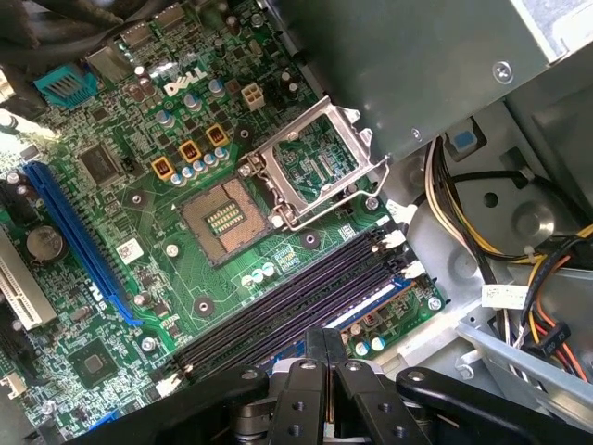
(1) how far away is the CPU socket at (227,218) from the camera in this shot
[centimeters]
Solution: 21.8
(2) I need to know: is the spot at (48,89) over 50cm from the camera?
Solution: No.
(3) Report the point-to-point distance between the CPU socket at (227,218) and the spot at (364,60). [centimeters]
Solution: 11.4
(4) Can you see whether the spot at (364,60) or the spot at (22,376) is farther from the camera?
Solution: spot at (22,376)
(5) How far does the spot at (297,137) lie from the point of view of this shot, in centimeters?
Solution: 22.2
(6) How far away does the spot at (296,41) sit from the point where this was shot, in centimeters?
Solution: 22.5
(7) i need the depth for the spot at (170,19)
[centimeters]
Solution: 21.7
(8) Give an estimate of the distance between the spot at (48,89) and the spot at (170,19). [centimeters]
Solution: 8.0
